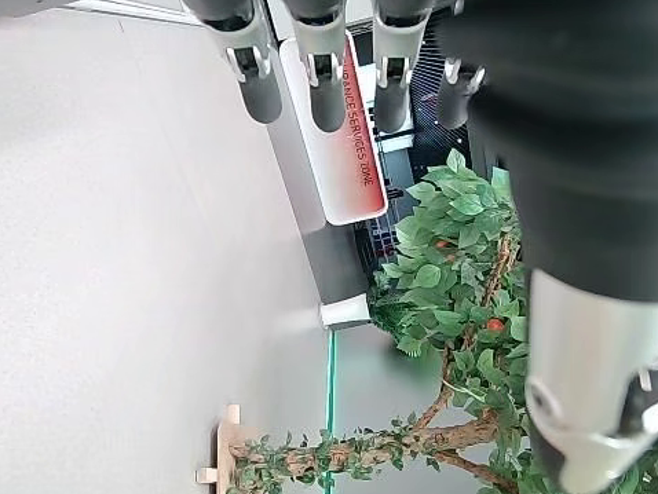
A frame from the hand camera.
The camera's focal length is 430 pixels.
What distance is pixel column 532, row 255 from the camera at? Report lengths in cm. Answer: 8.2 cm
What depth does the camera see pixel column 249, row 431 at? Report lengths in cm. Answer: 108.6 cm
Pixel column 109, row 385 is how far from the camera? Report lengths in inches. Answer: 34.0 in
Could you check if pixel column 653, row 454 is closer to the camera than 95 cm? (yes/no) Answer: yes
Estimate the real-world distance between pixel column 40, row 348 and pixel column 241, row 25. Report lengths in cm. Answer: 80.9 cm
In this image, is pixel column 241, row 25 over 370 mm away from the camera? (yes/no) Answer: no
